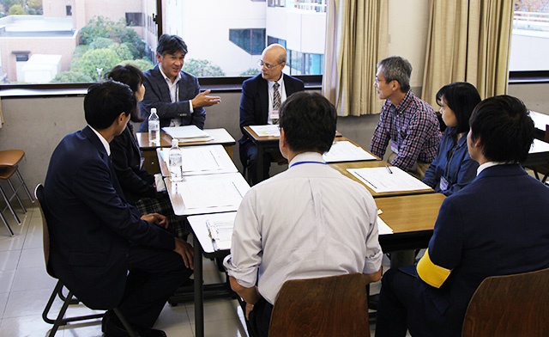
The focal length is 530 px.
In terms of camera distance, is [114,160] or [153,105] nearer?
[114,160]

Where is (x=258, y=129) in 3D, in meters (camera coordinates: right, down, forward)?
(-0.12, -0.30, 4.10)

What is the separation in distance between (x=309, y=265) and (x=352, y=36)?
3.54m

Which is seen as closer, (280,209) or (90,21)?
(280,209)

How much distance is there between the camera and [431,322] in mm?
1973

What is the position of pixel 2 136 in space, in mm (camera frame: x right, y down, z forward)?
(-2207, -261, 4309)

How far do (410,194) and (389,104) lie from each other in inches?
47.6

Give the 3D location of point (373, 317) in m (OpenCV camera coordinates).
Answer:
(0.53, 0.80, 2.84)

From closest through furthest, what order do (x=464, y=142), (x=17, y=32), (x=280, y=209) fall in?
(x=280, y=209) → (x=464, y=142) → (x=17, y=32)

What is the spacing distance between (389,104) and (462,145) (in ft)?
3.54

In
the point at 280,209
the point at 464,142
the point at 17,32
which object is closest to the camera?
the point at 280,209

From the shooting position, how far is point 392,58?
144 inches

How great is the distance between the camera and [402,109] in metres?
3.67

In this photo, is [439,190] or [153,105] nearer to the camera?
[439,190]

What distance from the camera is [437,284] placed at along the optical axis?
192 centimetres

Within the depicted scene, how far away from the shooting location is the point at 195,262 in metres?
2.38

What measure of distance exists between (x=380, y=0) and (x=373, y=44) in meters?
0.39

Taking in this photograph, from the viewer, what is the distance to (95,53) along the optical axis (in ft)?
15.1

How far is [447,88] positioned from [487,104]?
1.08 m

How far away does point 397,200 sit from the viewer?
8.76ft

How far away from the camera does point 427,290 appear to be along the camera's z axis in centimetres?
203

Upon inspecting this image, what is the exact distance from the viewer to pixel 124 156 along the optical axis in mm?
2984

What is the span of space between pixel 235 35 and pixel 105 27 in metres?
1.16
